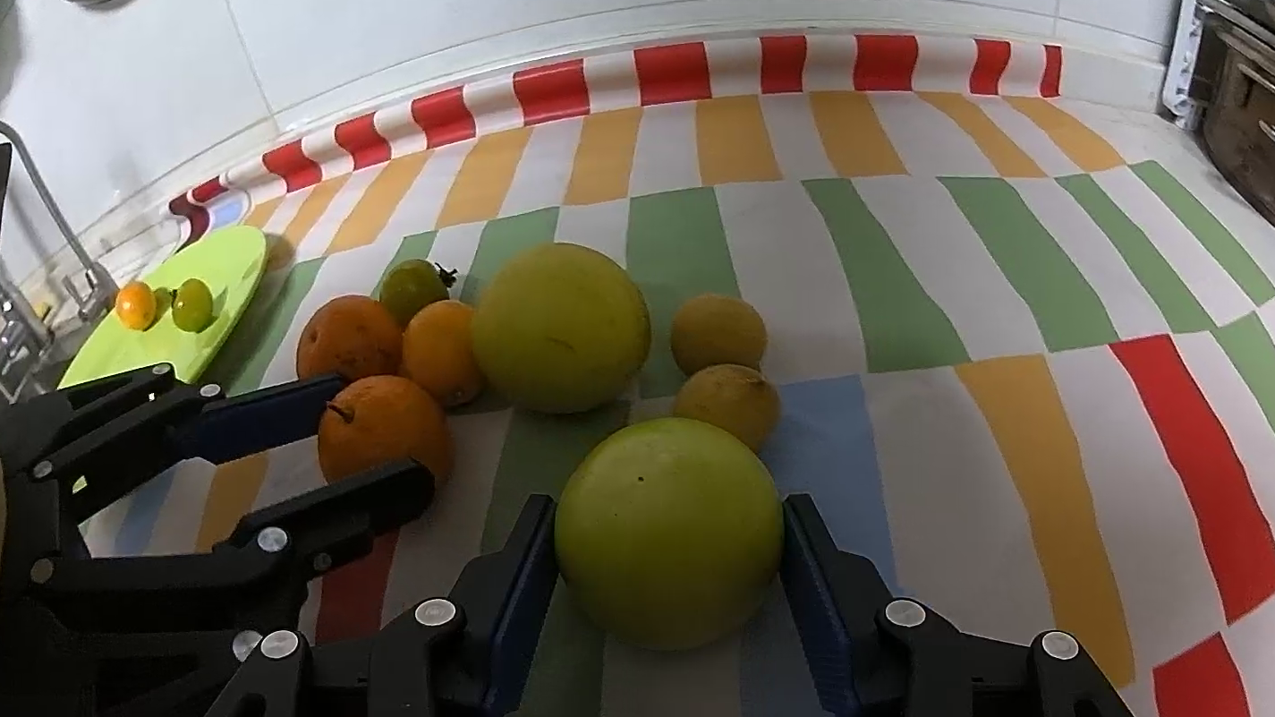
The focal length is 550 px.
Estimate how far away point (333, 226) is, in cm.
28.1
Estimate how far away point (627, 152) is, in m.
0.28
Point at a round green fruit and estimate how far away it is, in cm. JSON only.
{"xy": [667, 520], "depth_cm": 9.2}
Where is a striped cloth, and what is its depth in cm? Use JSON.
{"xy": [1055, 399], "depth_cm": 14.4}
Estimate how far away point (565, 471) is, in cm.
15.2
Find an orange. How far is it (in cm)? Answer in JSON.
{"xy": [438, 359], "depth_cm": 15.7}
